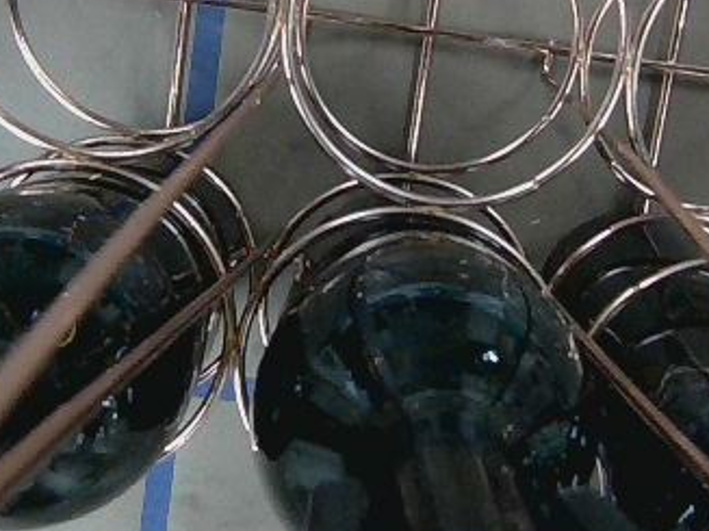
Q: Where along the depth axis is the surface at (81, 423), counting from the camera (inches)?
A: 7.8 inches
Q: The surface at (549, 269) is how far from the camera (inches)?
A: 13.9 inches
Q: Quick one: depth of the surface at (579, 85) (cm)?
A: 33.5 centimetres
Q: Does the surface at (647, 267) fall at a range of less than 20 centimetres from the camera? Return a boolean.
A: False
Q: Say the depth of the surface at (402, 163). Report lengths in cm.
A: 35.4 centimetres
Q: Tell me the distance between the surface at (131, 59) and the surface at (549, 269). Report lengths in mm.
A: 166 millimetres
